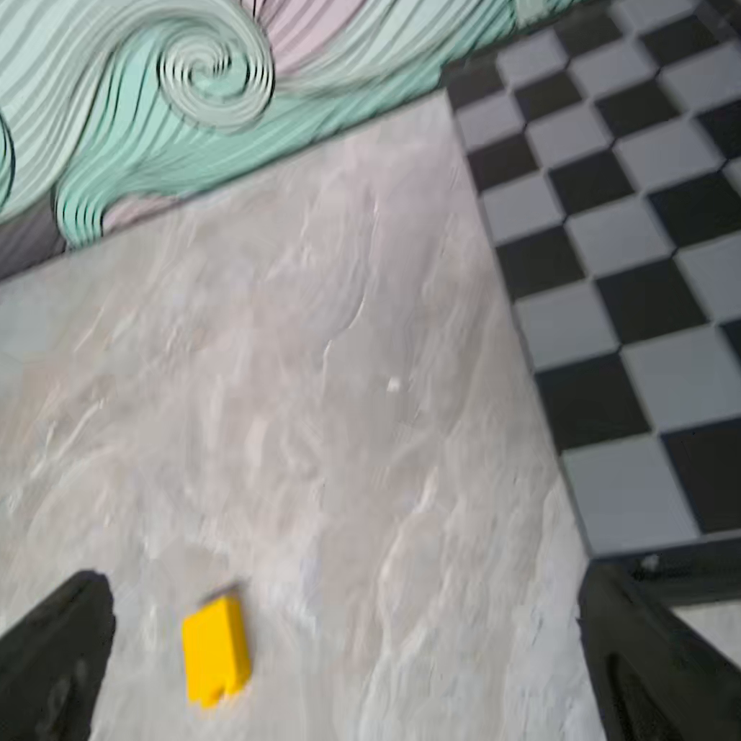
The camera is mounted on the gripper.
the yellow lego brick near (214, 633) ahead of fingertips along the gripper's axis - 4.3 inches.
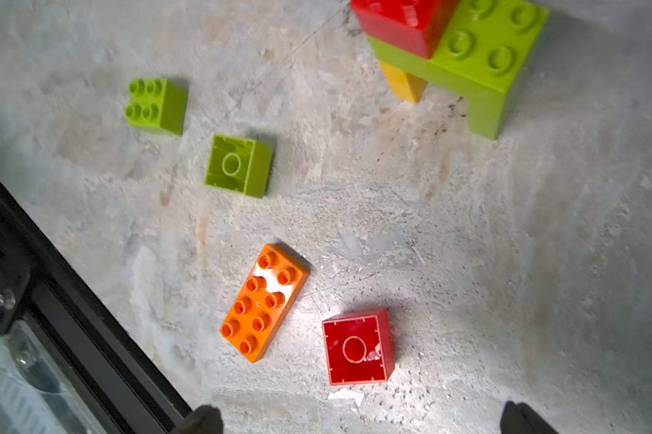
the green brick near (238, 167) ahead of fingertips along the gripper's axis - 5.3 inches.
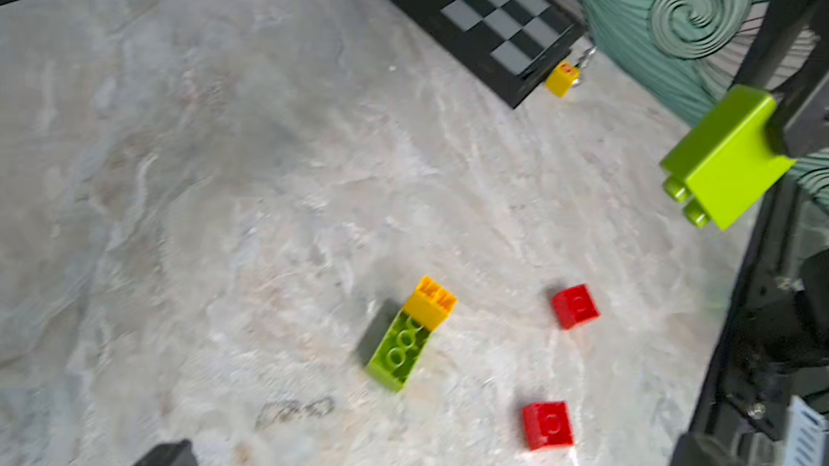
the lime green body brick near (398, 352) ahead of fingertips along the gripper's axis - 9.0 inches.
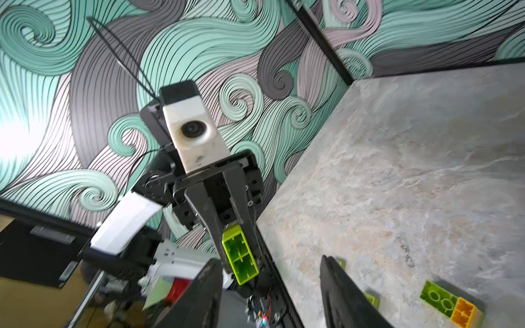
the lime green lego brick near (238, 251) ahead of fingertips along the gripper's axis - 1.6 inches.
